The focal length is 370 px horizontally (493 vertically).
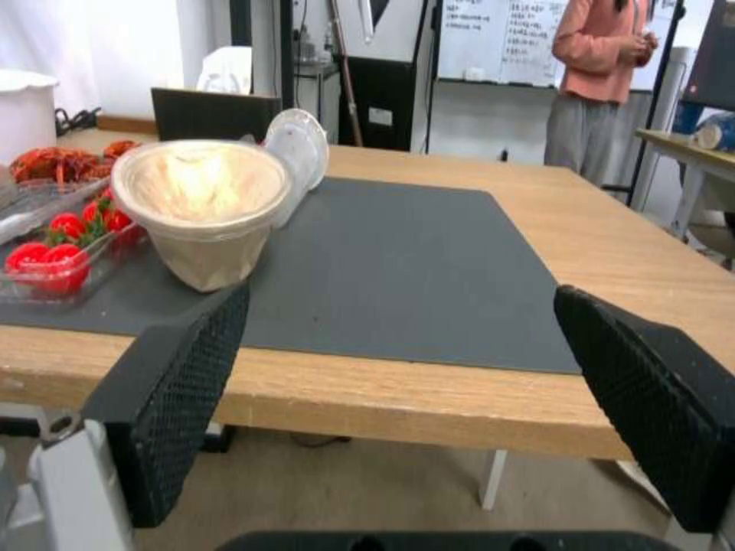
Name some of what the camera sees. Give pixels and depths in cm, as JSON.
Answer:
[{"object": "dark grey mat", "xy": [398, 261], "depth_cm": 37.4}]

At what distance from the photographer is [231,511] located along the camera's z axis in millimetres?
977

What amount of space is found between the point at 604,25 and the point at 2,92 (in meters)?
1.826

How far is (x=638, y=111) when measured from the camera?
263.8 cm

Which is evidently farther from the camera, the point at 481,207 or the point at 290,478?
the point at 290,478

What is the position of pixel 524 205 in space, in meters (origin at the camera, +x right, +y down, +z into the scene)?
(0.229, -0.080, 0.544)

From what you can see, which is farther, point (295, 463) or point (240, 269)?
point (295, 463)

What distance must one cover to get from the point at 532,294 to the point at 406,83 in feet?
8.031

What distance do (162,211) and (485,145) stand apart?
2766 mm

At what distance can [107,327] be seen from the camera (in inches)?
10.45

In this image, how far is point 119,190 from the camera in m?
0.276

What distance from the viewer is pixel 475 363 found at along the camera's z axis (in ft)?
0.835

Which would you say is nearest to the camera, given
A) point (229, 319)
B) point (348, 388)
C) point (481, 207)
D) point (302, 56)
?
point (229, 319)

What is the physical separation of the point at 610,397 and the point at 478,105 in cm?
287.2

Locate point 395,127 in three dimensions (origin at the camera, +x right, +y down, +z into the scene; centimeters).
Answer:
(19.2, -81.3, 266.6)

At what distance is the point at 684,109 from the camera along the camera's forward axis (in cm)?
119.0

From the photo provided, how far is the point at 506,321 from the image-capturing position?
11.70 inches

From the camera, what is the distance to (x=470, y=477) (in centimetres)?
111.9
